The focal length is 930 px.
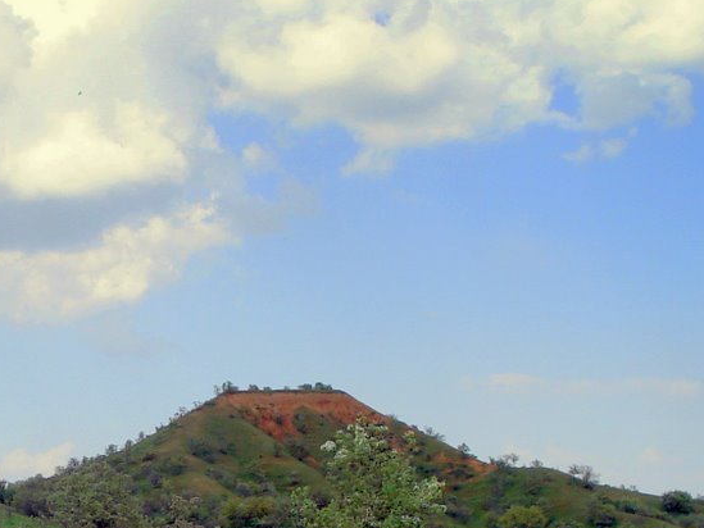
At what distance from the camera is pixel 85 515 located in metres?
48.8

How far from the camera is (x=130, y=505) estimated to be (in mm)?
48324

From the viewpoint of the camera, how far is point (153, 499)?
3043 inches

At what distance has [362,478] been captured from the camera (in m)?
39.2

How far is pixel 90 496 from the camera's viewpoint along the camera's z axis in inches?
1964

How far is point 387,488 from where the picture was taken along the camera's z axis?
38476mm

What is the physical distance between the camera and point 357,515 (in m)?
37.0
